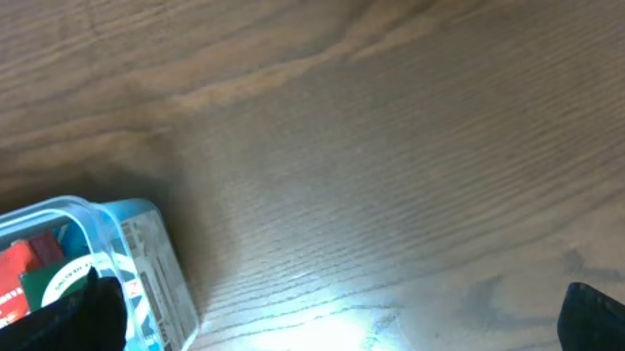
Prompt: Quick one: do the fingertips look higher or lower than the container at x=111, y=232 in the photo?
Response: The fingertips are lower in the photo.

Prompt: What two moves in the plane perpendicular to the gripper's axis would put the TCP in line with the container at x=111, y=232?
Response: Shift 13.3 cm left and 7.4 cm down.

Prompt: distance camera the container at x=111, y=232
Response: 25.1 cm or so.

